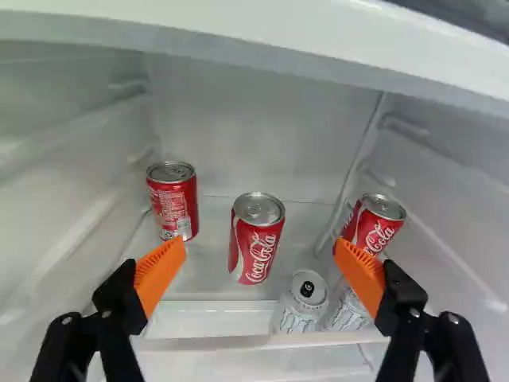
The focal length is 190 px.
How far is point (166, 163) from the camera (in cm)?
24.4
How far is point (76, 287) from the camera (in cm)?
17.1
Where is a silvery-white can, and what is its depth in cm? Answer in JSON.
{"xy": [303, 304], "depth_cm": 24.3}
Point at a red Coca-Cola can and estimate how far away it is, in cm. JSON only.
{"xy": [257, 211], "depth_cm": 19.3}
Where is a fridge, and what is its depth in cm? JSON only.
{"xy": [313, 103], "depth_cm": 31.7}
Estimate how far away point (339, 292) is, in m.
0.285
